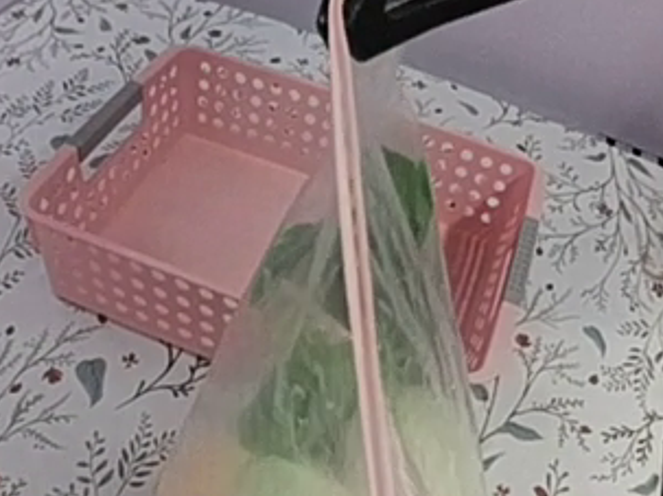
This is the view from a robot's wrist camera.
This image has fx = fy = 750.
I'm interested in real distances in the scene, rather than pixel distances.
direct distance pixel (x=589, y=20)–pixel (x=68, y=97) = 50.2 centimeters
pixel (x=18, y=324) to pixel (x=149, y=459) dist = 13.1 centimeters
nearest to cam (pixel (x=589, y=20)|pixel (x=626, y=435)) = pixel (x=626, y=435)
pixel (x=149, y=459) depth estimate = 40.4 centimeters
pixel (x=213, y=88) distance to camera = 56.6 centimeters
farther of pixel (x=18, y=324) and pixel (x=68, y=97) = pixel (x=68, y=97)
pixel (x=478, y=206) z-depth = 54.7 centimeters
